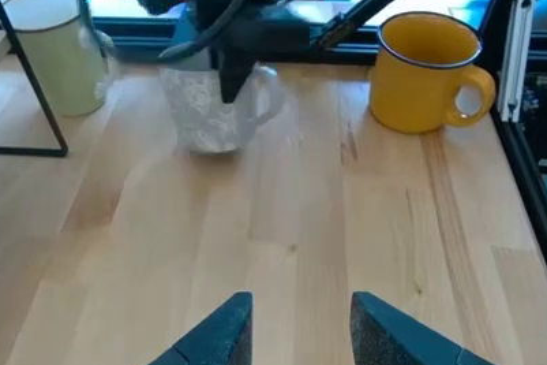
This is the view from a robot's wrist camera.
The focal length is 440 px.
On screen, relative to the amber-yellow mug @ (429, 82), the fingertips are lower.
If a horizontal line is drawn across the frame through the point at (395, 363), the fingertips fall above it.
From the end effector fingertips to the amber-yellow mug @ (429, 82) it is 44 cm.
